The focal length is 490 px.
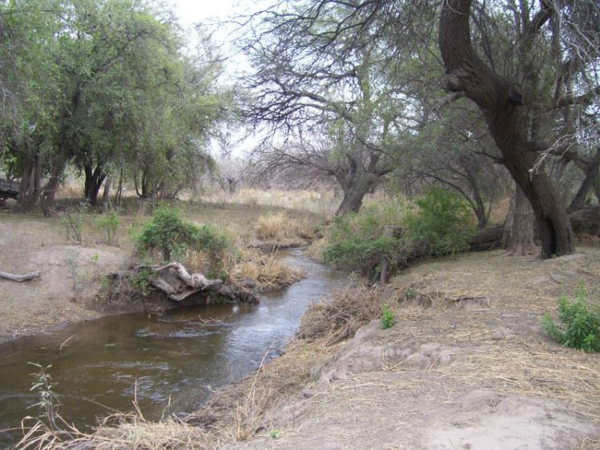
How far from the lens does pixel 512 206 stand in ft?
36.1

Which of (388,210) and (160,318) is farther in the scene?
(388,210)

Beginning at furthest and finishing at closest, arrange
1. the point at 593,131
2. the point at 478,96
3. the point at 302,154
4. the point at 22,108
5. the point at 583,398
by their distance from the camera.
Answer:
1. the point at 302,154
2. the point at 22,108
3. the point at 478,96
4. the point at 593,131
5. the point at 583,398

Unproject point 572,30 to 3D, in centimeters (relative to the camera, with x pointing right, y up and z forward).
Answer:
(339, 242, 615)

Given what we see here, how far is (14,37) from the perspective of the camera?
8.98m

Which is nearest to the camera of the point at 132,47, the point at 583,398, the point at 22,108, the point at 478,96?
the point at 583,398

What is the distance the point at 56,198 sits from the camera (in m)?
21.8

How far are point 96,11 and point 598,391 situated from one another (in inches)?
562

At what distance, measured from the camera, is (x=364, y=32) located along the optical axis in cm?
886

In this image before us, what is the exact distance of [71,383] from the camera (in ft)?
22.5

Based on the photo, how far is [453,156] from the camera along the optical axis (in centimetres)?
1159

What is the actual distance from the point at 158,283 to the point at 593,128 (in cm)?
859

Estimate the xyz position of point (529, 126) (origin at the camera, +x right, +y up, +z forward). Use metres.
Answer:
(4.23, 1.82, 9.09)

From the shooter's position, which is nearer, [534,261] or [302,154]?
[534,261]

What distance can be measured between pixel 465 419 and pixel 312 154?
777 inches

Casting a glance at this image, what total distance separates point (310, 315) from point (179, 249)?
13.5 ft

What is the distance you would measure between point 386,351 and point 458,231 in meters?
6.60

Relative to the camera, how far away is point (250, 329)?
31.8 feet

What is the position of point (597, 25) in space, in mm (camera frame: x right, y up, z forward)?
(4056, 2720, 6723)

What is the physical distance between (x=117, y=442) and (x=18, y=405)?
289 cm

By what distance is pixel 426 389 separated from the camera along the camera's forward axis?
398cm

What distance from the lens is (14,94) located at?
931 centimetres

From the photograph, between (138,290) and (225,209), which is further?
(225,209)
